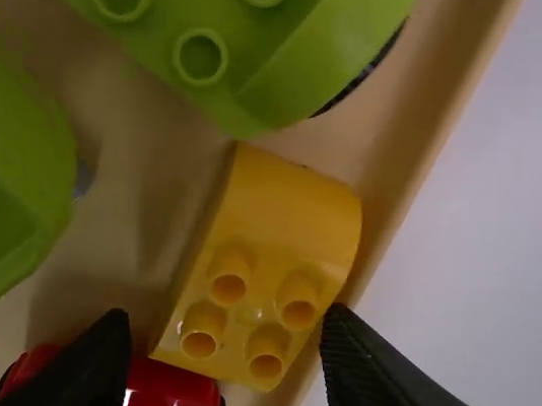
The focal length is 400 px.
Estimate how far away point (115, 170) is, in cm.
9.4
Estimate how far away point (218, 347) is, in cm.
8.3
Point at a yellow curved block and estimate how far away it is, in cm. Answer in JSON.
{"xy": [283, 216], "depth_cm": 7.9}
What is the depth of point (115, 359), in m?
0.082
